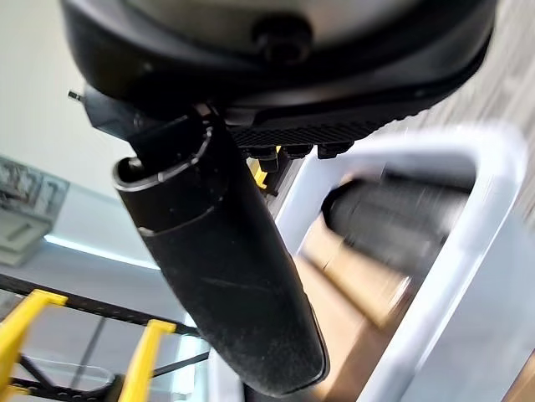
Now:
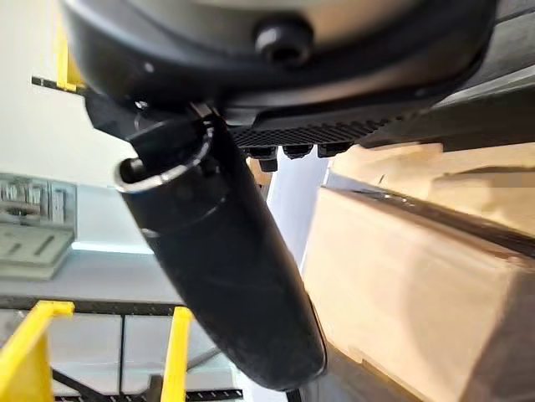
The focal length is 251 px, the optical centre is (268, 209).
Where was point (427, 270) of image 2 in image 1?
[335, 314]
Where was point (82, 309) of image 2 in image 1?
[73, 304]
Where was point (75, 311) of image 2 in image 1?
[67, 304]
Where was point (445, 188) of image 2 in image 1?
[350, 276]
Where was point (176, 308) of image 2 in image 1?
[150, 320]
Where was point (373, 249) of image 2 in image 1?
[315, 299]
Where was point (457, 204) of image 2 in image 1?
[352, 285]
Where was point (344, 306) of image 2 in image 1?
hidden
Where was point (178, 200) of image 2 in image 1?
on the gripper
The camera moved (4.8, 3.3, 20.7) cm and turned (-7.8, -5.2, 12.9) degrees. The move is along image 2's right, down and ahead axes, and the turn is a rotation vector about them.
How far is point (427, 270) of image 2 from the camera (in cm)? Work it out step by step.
In image 1: (335, 314)
Lens distortion: small
With the camera's turn undone = (335, 314) rotated by (7.8, 5.2, -12.9) degrees = (375, 259)
Shift in x = 375 - 427 = -52 px
Pixels from centre = 375 - 268 = 107 px
Depth = (focal length × move right - pixels from centre × move ahead) / shift = (251 × 4.8 - 107 × 20.7) / (-52) = (1204.8 - 2214.9) / (-52) = -1010.1 / (-52) = 19.4 cm
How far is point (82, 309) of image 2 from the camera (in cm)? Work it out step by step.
In image 1: (73, 304)
Lens distortion: small
With the camera's turn undone = (73, 304) rotated by (7.8, 5.2, -12.9) degrees = (134, 297)
Shift in x = 134 - 82 = 52 px
Pixels from centre = 134 - 268 = -134 px
Depth = (focal length × move right - pixels from centre × move ahead) / shift = (251 × 4.8 - (-134) × 20.7) / 52 = (1204.8 - (-2773.8)) / 52 = 3978.6 / 52 = 76.5 cm
